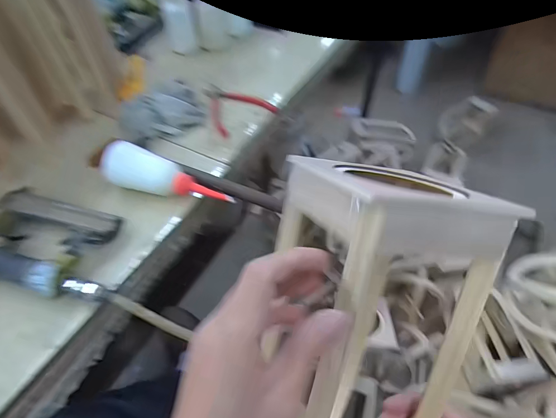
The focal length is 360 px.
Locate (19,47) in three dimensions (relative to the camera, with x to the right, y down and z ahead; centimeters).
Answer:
(-35.8, -22.3, 48.2)

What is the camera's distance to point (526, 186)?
1.684 m

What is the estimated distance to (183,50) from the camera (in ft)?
2.465

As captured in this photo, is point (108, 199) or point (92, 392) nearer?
point (92, 392)

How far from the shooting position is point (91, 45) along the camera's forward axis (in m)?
0.556

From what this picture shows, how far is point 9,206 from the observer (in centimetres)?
47.6

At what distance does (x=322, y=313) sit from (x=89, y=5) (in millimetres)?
612

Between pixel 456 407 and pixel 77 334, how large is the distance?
0.888 meters

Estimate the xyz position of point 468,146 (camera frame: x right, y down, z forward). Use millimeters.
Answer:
(904, -294, 1740)

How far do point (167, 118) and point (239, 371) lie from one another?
52.0cm

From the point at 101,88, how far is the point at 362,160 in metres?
0.819

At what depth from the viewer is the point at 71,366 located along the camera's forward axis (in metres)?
0.408

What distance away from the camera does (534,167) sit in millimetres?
1652

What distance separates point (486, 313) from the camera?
3.252 ft

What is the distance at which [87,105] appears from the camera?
1.963 feet

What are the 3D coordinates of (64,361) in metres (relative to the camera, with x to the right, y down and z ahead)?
(-0.248, 0.177, 0.397)

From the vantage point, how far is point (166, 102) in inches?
23.56

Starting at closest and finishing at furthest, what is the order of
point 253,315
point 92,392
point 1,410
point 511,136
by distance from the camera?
1. point 253,315
2. point 1,410
3. point 92,392
4. point 511,136

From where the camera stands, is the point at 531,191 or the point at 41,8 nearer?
the point at 41,8

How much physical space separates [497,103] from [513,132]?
149 mm

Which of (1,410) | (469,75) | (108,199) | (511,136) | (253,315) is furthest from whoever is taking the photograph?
(469,75)

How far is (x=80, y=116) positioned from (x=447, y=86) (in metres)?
2.142

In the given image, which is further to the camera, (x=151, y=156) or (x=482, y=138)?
(x=482, y=138)
